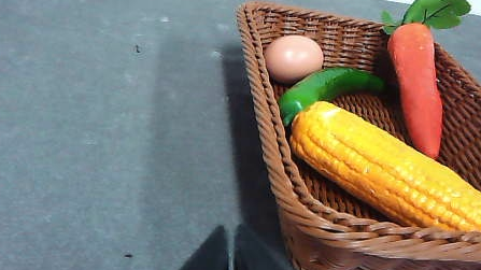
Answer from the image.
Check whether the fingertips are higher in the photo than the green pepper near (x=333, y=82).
no
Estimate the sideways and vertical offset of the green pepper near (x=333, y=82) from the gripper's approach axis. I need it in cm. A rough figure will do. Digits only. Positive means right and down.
(8, 4)
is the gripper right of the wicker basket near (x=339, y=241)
no
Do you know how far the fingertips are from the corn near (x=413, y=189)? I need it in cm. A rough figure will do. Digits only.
19
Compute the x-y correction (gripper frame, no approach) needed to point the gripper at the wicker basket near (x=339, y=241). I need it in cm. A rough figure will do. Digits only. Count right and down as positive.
(5, 6)
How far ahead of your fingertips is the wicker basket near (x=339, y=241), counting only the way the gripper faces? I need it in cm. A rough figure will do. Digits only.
8
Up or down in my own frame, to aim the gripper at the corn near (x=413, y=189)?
down
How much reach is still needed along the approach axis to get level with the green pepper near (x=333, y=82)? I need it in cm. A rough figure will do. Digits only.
29
